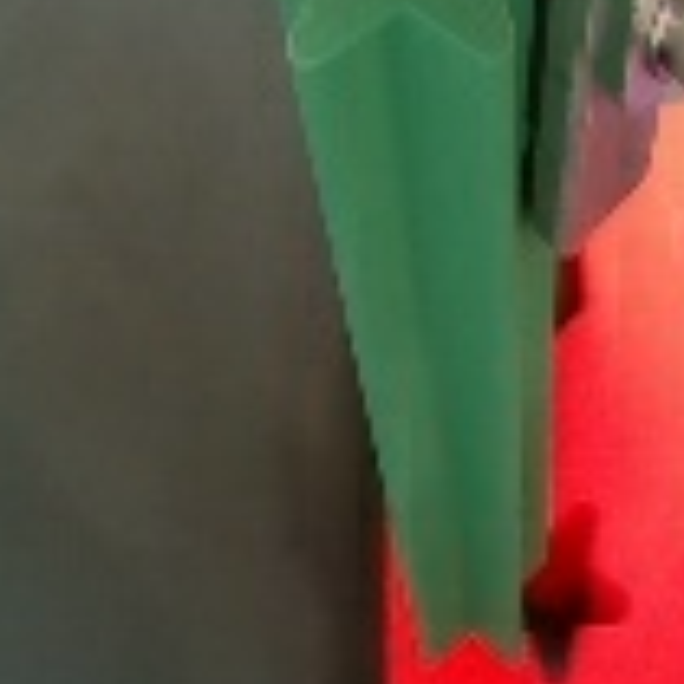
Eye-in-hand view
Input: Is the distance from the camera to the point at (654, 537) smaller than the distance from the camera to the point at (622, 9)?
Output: No
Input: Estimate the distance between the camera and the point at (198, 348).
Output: 298 mm
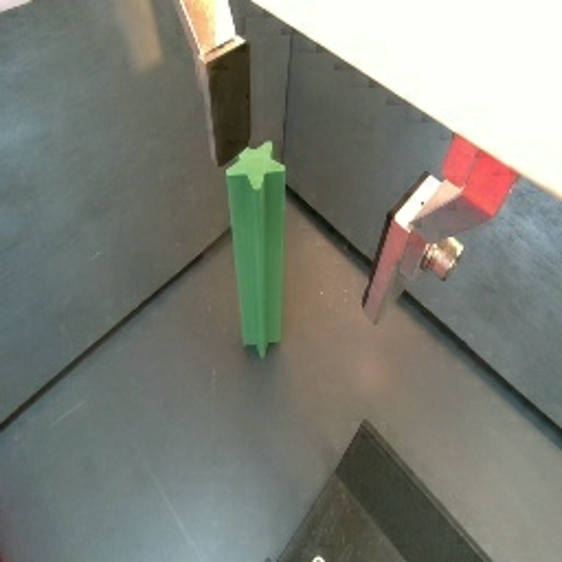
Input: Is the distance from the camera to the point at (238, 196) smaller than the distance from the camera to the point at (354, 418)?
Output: Yes
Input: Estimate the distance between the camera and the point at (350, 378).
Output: 305 mm
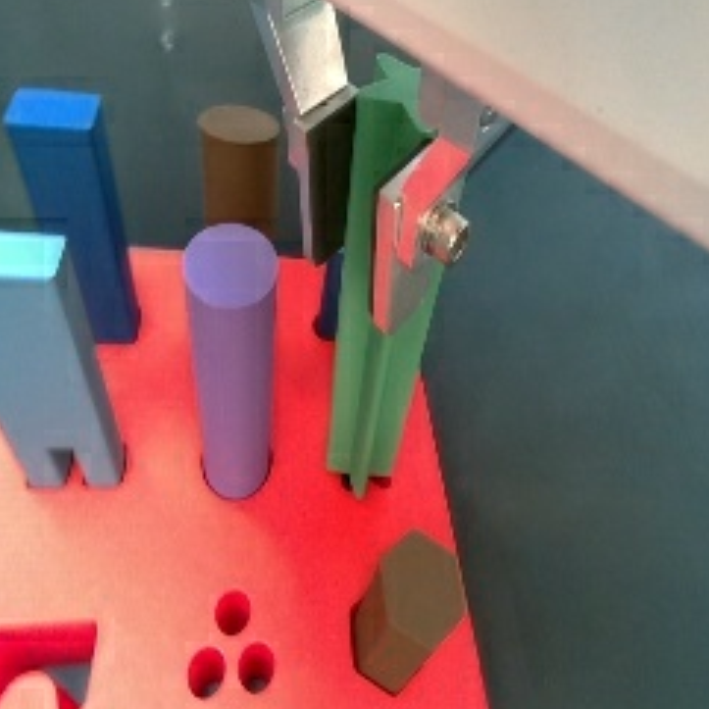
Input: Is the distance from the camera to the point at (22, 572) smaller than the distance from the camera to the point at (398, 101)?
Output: No
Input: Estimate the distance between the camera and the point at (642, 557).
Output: 207 mm
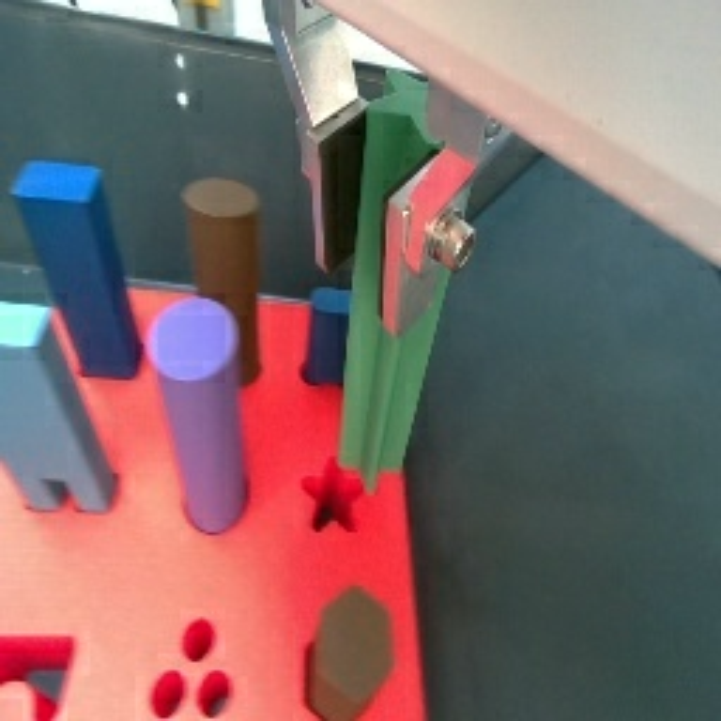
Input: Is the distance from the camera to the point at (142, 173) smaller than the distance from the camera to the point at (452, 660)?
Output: No
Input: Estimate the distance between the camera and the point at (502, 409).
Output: 280 mm
